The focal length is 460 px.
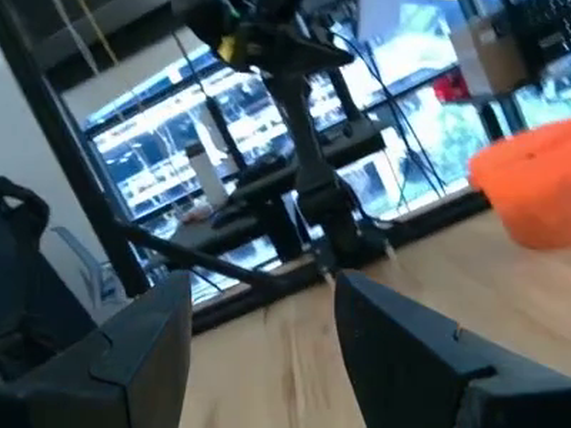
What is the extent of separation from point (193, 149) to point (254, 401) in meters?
1.289

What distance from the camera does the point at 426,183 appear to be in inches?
145.77

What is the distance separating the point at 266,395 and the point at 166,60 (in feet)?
12.165

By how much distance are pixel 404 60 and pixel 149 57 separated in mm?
2056

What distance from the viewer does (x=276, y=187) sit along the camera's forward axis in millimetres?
1241

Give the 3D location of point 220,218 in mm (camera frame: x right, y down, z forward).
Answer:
(-212, 16, 1479)

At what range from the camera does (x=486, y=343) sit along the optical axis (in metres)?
0.074

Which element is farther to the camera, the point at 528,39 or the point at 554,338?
the point at 528,39

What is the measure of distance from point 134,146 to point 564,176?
367.6 centimetres

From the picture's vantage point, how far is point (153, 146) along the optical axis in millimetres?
3810

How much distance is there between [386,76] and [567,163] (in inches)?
132.07

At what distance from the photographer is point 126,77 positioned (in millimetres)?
3794

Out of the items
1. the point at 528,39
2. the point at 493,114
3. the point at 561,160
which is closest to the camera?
the point at 561,160

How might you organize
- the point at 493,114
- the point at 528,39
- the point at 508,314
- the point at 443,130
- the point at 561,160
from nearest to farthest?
the point at 508,314
the point at 561,160
the point at 528,39
the point at 493,114
the point at 443,130

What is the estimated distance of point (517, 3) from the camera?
2192 mm

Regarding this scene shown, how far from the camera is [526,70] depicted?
2322 millimetres

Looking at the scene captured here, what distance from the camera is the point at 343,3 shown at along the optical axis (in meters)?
3.427

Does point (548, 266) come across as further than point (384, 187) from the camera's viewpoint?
No

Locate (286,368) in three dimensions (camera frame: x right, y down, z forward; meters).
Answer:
(-0.001, 0.191, 0.578)

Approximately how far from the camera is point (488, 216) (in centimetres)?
75.5

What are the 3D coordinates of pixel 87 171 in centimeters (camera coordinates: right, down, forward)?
(-32.9, -7.0, 73.5)

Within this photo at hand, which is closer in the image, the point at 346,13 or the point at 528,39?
the point at 528,39

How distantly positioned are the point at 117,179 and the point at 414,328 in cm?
409.9
